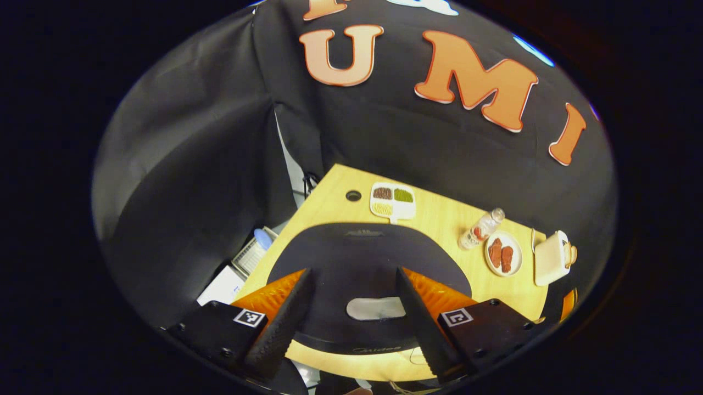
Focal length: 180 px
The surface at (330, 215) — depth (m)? 0.549 m
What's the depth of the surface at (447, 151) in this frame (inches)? 19.4 in
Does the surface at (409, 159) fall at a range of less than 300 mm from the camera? no
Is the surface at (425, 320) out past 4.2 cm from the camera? yes
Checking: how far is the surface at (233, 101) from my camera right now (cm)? 48.0 cm
